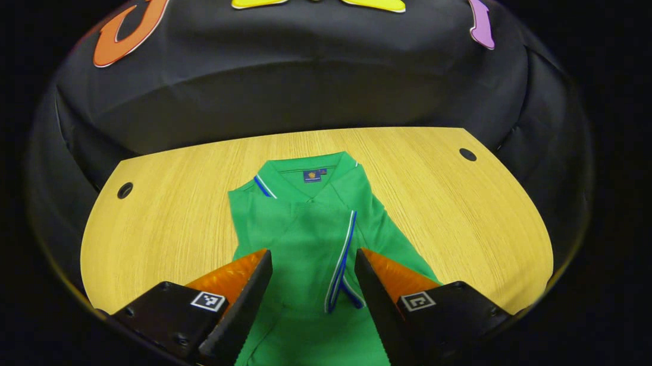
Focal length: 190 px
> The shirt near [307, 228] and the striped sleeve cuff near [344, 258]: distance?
I get 6.4 cm.
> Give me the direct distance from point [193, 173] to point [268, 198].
Approximately 18.2 cm.
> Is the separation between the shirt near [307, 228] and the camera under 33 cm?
Yes
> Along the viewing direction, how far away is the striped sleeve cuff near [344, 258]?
20.5 cm or so.
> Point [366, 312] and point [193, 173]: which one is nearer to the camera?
Going with point [366, 312].
